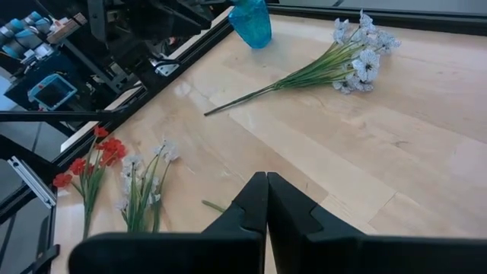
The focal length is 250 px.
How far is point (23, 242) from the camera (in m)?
2.21
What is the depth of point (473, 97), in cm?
28.5
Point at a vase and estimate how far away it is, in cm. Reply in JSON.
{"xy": [249, 18], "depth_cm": 52.8}
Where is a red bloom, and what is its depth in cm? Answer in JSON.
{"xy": [62, 181], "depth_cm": 59.2}
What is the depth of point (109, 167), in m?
0.56
